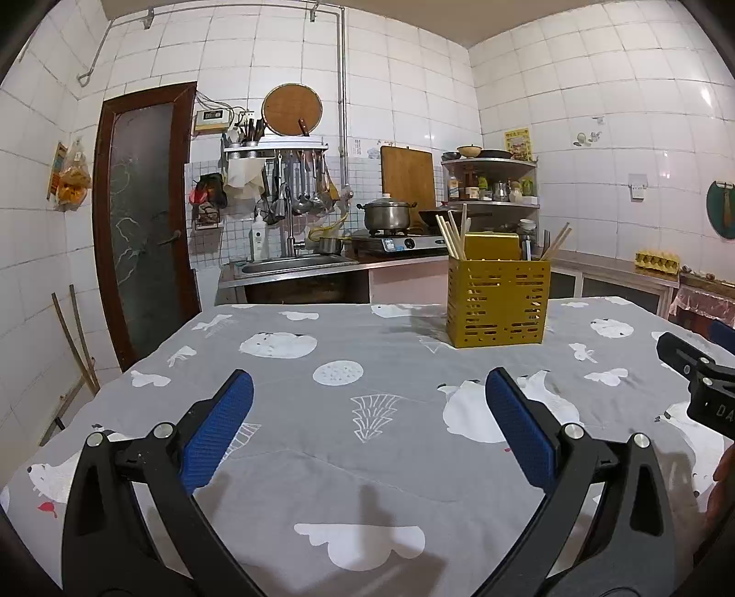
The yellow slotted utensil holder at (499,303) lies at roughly 0.38 m from the camera.
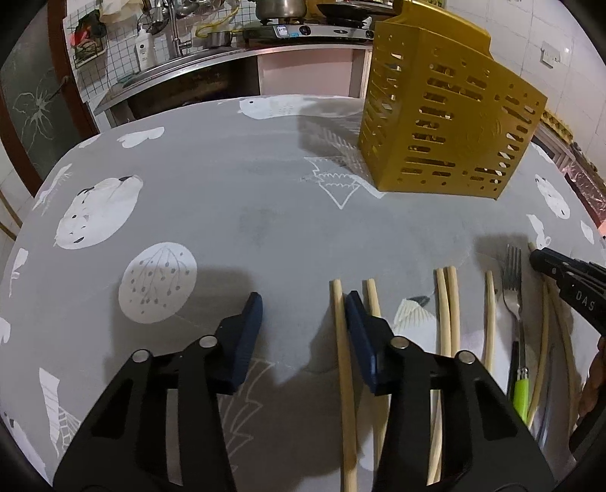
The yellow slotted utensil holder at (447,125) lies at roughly 0.13 m from the camera.
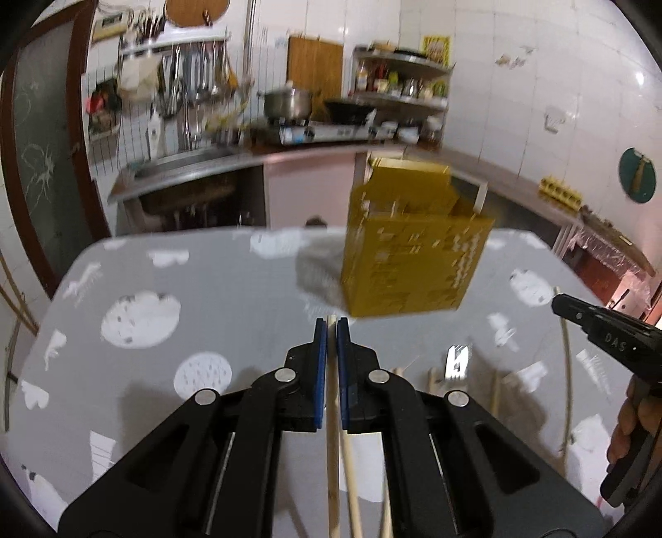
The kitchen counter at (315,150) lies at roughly 1.04 m from the camera.
